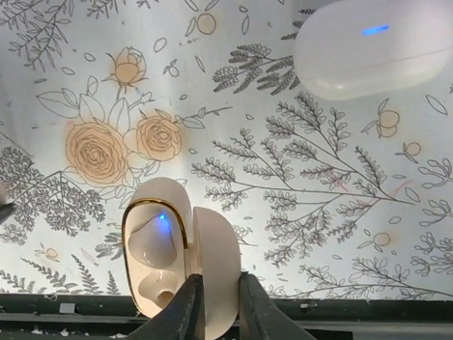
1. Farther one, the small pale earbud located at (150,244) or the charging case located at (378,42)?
The charging case.
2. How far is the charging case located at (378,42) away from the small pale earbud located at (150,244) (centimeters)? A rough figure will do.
12 centimeters.
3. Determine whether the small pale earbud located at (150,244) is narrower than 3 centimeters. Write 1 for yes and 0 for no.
1
